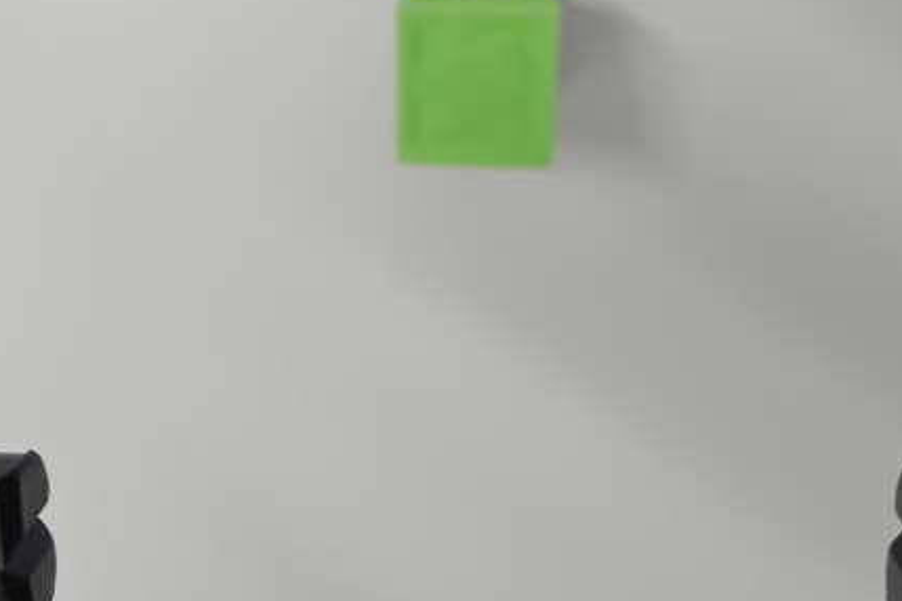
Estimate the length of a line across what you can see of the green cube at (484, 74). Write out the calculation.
Physical size ≈ 5.2 cm
Edges: (400, 74), (556, 74)
Size in pixels = 556 - 400 = 156 px
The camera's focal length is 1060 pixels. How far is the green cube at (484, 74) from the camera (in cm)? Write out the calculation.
Distance from the camera = focal length × physical size / size in pixels = 1060 × 5.2 / 156 = 35.3 cm
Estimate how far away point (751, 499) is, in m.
0.52
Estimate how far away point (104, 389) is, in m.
0.50
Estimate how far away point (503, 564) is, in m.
0.53
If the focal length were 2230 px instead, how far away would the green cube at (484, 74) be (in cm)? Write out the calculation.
Distance from the camera = focal length × physical size / size in pixels = 2230 × 5.2 / 156 = 74.3 cm
